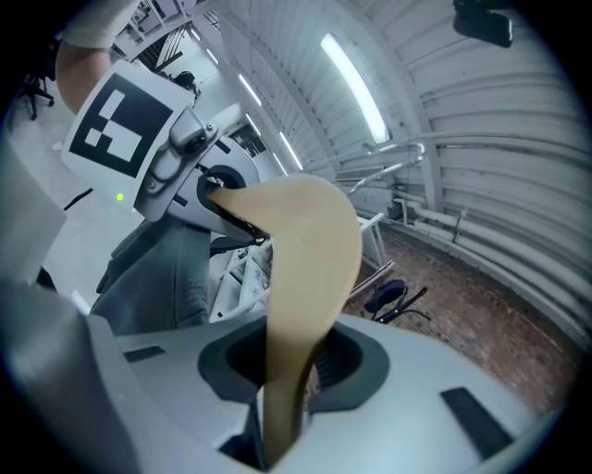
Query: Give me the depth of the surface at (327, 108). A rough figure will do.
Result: 74 in
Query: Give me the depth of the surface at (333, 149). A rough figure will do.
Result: 103 in
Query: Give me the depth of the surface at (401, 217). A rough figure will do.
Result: 65 in
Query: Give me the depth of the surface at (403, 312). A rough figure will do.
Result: 24 in
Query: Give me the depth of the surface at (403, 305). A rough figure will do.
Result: 24 in
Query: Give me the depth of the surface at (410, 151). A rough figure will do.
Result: 48 in
